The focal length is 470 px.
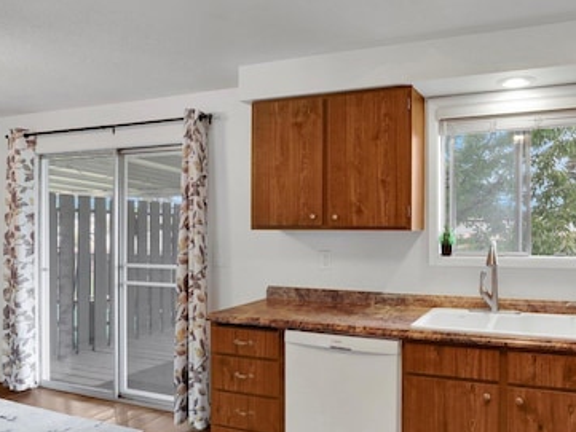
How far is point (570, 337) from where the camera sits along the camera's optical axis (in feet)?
6.37

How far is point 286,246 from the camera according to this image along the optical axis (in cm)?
328

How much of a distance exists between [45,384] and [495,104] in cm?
445

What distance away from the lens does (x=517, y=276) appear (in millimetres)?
2532

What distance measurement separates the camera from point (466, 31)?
7.70ft

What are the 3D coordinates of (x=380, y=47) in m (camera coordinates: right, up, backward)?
(0.54, 0.97, -2.61)

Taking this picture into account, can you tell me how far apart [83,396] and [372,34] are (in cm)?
376

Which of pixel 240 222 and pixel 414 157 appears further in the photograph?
pixel 240 222

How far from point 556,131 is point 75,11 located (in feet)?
8.54

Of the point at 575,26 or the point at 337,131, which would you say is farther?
the point at 337,131

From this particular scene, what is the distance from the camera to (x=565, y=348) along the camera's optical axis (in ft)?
6.14

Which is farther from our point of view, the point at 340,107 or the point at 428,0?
the point at 340,107

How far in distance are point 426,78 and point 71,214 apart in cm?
355

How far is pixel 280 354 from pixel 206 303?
1069 mm

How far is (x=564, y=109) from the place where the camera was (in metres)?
2.44

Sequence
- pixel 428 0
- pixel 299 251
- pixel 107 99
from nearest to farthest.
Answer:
pixel 428 0, pixel 299 251, pixel 107 99

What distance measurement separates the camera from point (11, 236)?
445 cm

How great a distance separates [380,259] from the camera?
2.93 meters

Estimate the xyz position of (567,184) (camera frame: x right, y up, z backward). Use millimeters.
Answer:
(1615, 185, -2506)

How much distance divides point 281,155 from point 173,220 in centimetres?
146

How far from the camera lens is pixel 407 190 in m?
2.54

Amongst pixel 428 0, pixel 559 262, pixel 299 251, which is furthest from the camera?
pixel 299 251

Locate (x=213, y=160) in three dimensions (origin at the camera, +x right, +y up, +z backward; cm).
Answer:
(-54, 42, -361)
